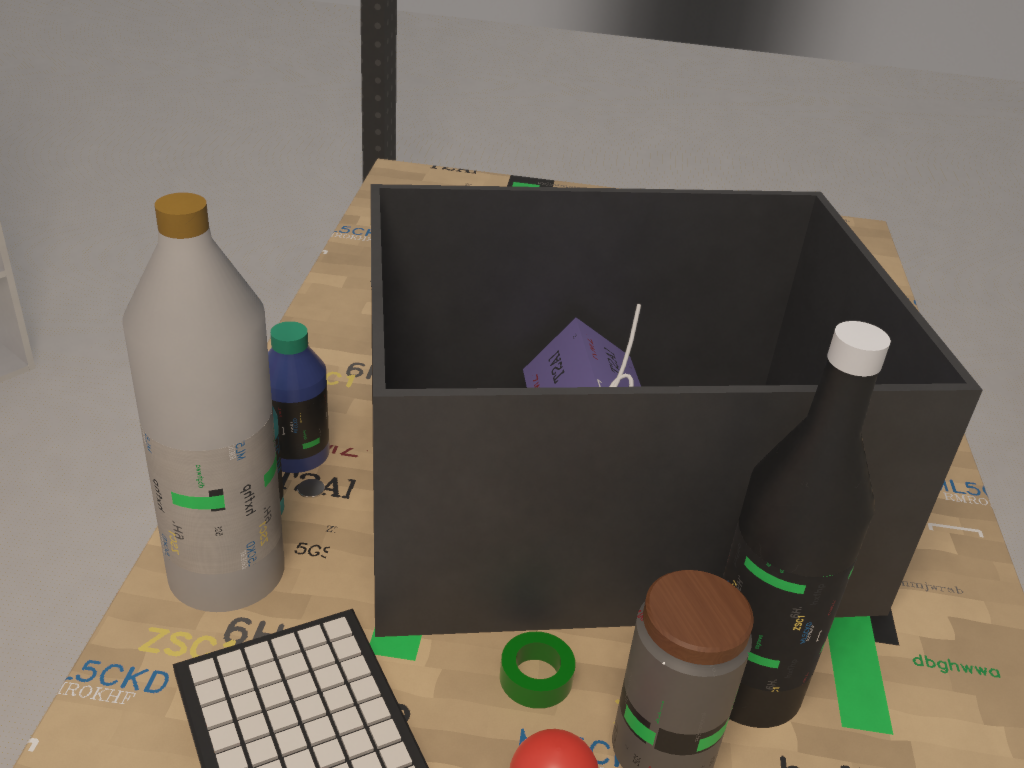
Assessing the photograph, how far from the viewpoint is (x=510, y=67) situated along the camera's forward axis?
4.48m

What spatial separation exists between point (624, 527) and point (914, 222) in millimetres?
3134

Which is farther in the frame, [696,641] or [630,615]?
[630,615]

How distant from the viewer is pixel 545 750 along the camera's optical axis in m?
0.62

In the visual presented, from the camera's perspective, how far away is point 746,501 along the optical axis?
64.5cm

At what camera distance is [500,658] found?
0.75 m

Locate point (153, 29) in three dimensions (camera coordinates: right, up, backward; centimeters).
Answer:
(-158.4, 156.6, -454.1)

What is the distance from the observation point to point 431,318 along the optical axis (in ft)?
3.09

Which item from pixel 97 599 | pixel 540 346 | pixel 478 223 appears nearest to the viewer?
pixel 478 223

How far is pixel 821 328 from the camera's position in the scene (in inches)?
35.64

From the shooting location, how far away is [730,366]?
3.334 feet

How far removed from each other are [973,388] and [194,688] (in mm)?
557

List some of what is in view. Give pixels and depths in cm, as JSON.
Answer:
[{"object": "coin", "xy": [311, 488], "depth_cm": 87.6}]

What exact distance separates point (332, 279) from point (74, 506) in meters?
1.22

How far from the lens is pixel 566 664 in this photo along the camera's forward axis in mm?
723

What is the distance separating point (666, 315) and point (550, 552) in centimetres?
33.0

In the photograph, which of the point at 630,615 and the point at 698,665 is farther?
the point at 630,615

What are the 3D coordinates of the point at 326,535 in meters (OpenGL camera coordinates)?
(-0.151, -0.123, -0.835)
